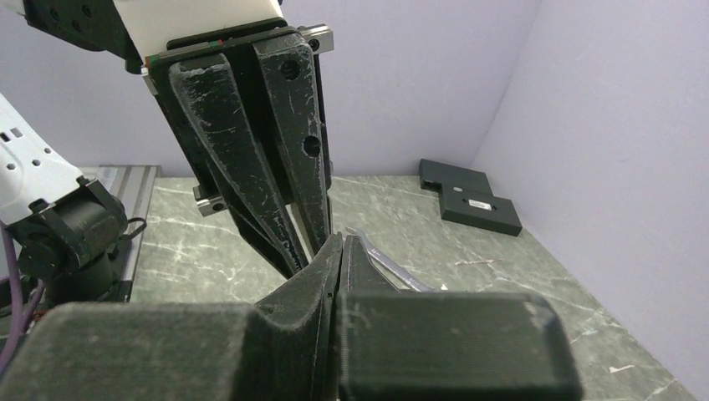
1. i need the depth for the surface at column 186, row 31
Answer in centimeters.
Roughly 14 cm.
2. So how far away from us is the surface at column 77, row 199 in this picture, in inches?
It's roughly 14 in from the lens.
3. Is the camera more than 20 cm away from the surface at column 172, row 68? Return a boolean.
false
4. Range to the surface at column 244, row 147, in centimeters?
The surface at column 244, row 147 sits about 15 cm away.
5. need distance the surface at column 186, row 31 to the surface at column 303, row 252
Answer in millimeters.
About 100 mm, straight-line.
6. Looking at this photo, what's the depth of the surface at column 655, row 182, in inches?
The camera is 21 in from the surface at column 655, row 182.
